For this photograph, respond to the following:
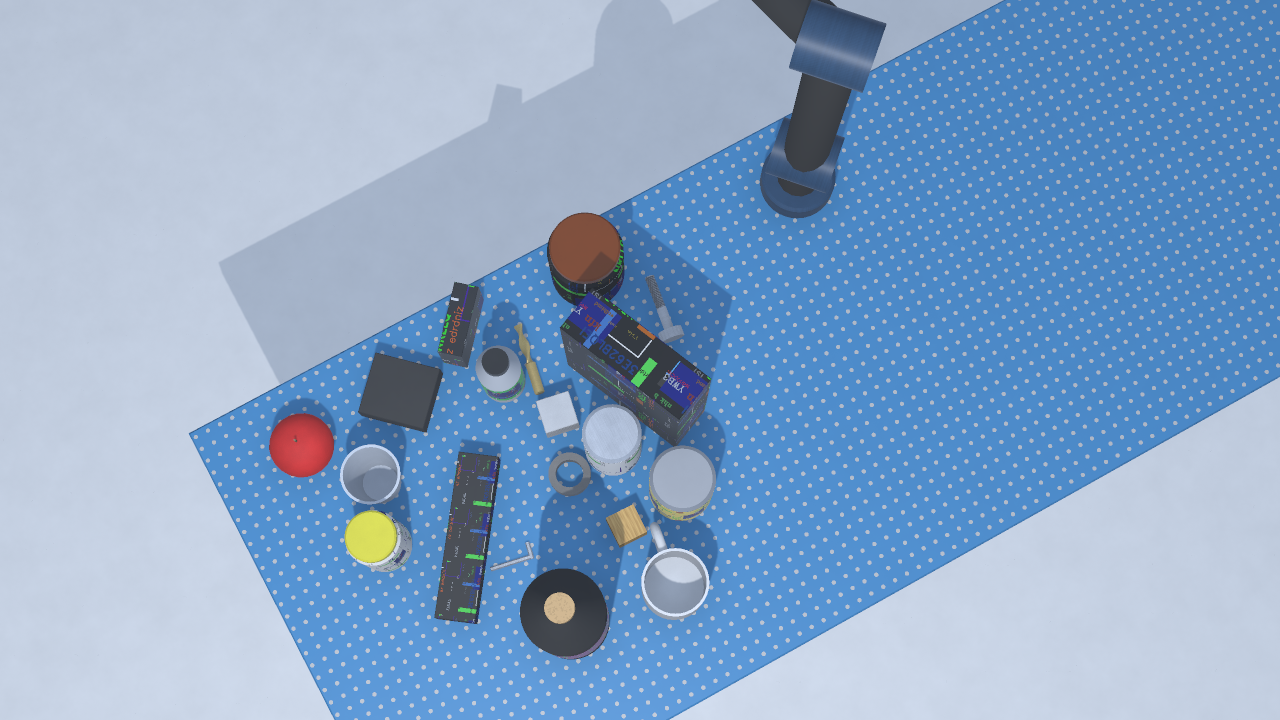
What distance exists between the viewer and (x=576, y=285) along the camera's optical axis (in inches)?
80.23

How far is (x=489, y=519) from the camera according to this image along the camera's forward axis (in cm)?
206.6

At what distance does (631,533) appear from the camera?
2.064 meters

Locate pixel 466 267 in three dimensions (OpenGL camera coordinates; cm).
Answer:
(-27.6, 14.7, -288.6)

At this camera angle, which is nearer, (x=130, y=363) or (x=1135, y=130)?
(x=1135, y=130)

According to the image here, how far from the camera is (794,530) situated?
209.9 cm

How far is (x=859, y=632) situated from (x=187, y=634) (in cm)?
103.1

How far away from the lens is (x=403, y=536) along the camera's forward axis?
201.6 cm

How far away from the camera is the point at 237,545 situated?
280.6cm

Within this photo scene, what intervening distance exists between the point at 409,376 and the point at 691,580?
40.2cm

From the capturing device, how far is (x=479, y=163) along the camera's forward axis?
2917mm

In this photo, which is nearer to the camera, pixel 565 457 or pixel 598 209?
pixel 565 457

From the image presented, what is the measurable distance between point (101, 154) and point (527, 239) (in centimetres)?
70.2

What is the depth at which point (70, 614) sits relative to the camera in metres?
2.787

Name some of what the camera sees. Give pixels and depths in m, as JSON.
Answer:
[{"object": "hex key", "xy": [517, 560], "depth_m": 2.089}, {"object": "bolt", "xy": [663, 313], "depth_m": 2.125}]

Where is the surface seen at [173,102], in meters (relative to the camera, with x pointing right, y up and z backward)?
(-0.756, 0.417, -2.936)

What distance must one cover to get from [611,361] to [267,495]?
0.474 meters

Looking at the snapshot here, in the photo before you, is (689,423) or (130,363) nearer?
(689,423)
